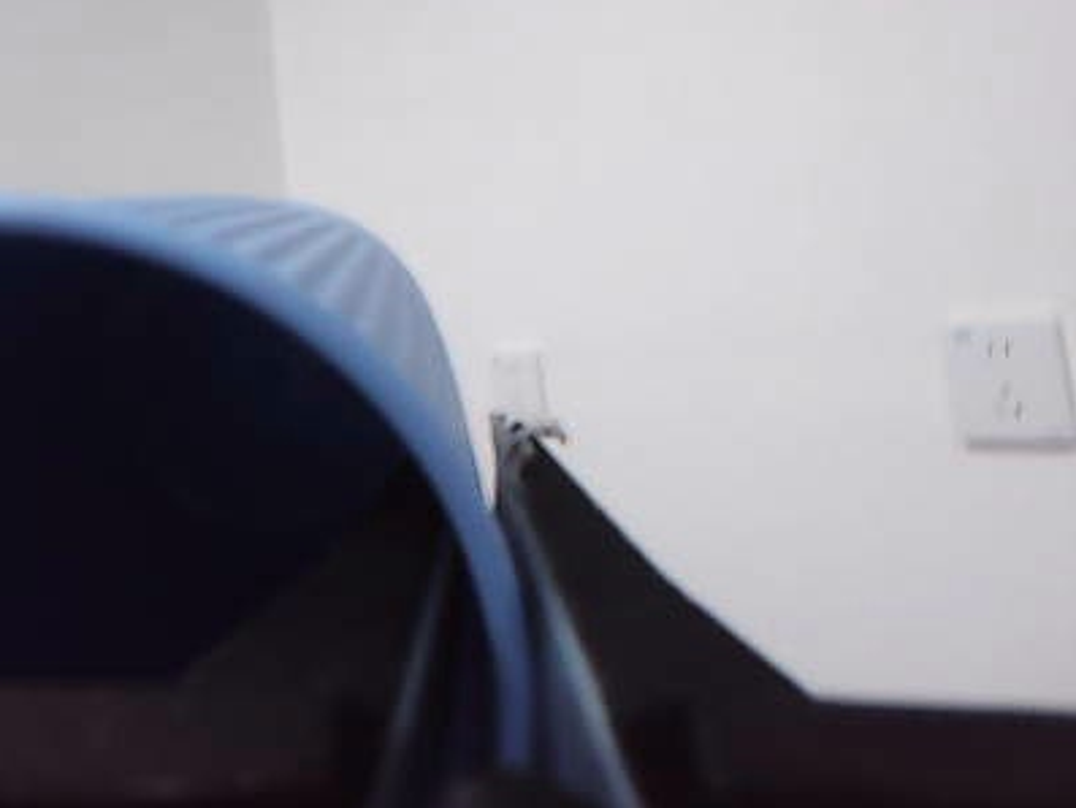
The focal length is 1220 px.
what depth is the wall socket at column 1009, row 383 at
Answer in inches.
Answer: 34.6 in
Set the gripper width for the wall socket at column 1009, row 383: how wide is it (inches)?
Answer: 3.3 in
